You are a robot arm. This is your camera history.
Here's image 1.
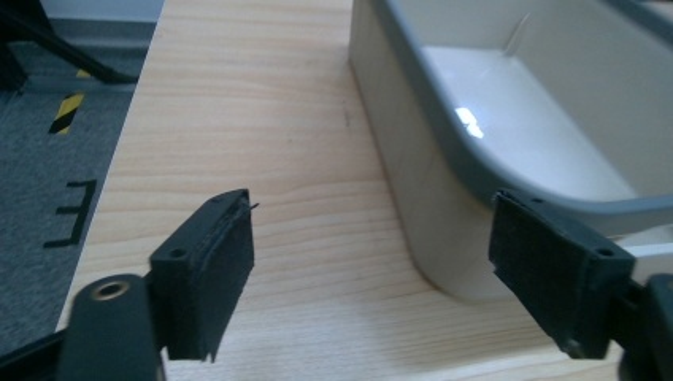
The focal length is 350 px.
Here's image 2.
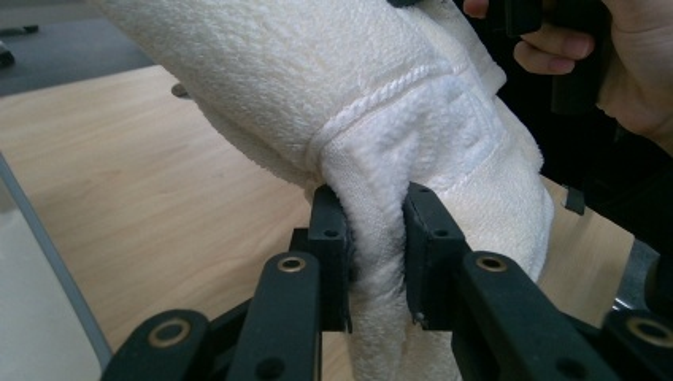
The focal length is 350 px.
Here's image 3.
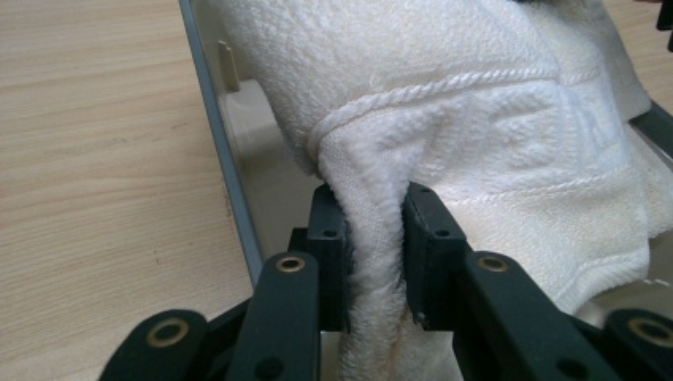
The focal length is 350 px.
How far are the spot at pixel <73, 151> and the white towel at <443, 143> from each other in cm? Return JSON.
{"estimate_cm": 23.3}
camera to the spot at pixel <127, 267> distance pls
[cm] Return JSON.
{"estimate_cm": 18.2}
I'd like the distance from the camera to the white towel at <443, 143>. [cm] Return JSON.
{"estimate_cm": 10.0}
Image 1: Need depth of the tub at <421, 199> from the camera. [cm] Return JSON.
{"estimate_cm": 16.0}
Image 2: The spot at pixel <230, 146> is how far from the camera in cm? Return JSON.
{"estimate_cm": 38.6}
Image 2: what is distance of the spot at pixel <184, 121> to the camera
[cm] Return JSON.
{"estimate_cm": 40.7}
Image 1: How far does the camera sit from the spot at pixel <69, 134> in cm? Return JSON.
{"estimate_cm": 90.7}
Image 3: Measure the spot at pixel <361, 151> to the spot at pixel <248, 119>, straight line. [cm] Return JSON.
{"estimate_cm": 17.5}
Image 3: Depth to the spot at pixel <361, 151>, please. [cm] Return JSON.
{"estimate_cm": 8.9}
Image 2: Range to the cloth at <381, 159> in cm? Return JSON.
{"estimate_cm": 9.2}
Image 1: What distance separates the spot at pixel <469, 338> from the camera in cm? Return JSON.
{"estimate_cm": 16.0}
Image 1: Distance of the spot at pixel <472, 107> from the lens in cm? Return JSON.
{"estimate_cm": 28.4}
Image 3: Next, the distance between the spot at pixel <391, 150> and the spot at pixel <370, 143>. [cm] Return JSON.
{"estimate_cm": 0.7}
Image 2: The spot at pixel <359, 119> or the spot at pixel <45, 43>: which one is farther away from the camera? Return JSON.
{"estimate": "spot at pixel <45, 43>"}
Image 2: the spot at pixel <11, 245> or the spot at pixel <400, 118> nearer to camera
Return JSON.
{"estimate": "spot at pixel <400, 118>"}
